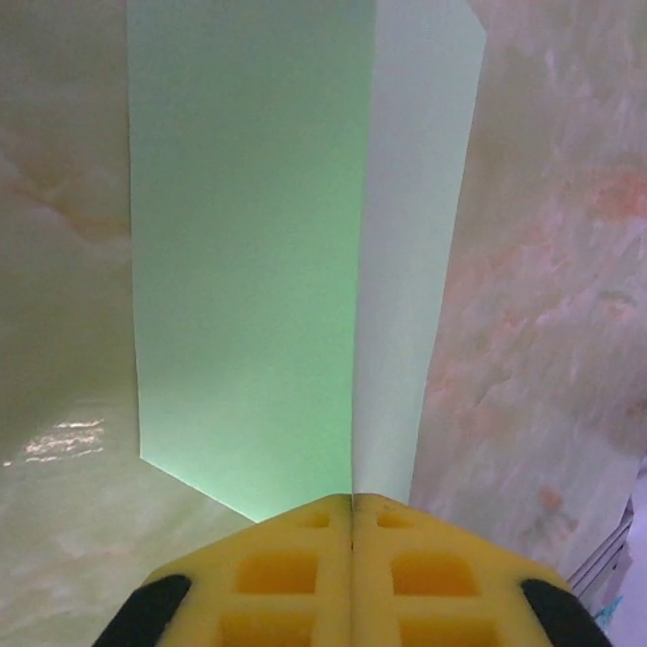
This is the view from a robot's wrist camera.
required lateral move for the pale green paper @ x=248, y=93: left
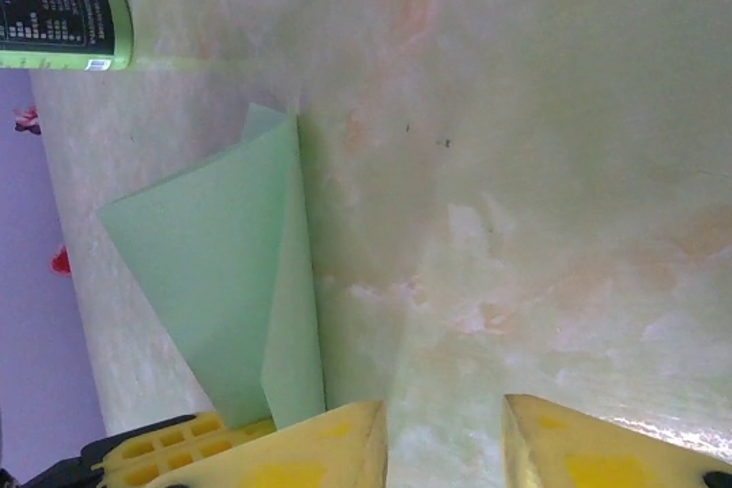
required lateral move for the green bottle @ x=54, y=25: left
